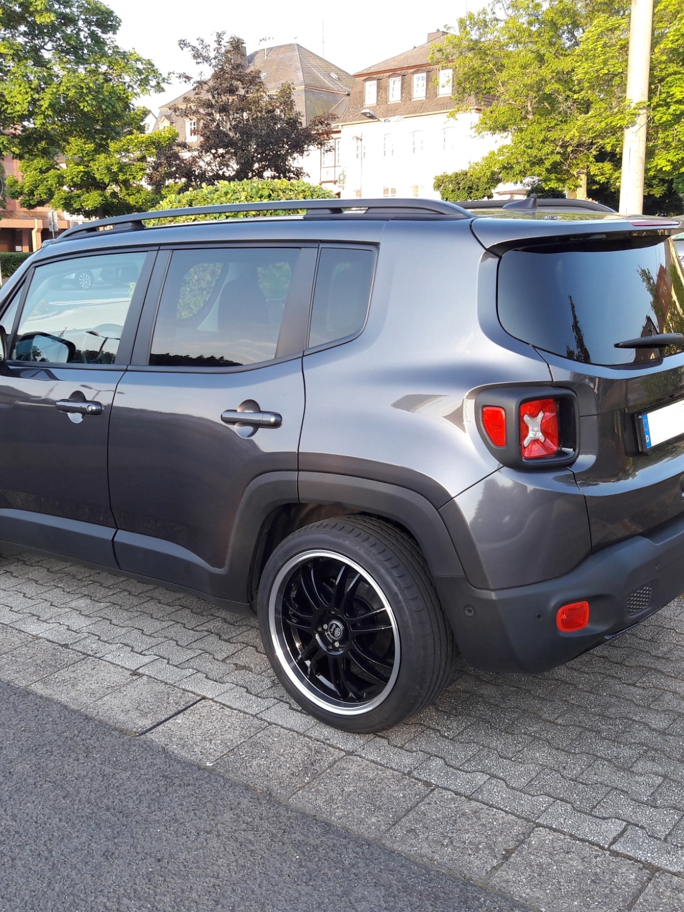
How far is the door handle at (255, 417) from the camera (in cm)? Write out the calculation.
Endpoints: (220, 417), (282, 420)
Physical size ≈ 19.4 cm
Size in the image = √((282 − 220)² + (420 − 417)²) = 62 px
Focal length ≈ 980 px
Depth = focal length × physical size / size in the image = 980 × 19.4 / 62 = 306.6 cm
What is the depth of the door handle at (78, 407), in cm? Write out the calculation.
Endpoints: (54, 404), (103, 408)
Physical size ≈ 17.8 cm
Size in the image = √((103 − 54)² + (408 − 404)²) = 49 px
Depth = focal length × physical size / size in the image = 980 × 17.8 / 49 = 356.0 cm
